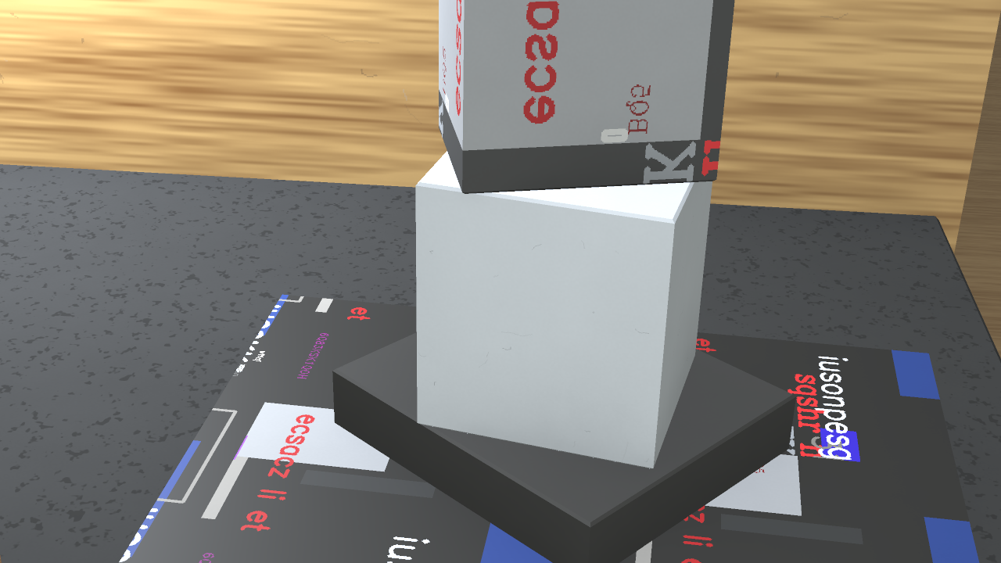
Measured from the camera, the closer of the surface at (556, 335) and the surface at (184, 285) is the surface at (556, 335).
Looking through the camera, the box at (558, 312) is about 38 cm away.
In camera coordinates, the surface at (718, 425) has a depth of 41 cm.
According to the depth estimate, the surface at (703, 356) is 45 cm from the camera.
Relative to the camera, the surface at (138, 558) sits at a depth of 39 cm.
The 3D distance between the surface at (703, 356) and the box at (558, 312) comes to 9 cm.
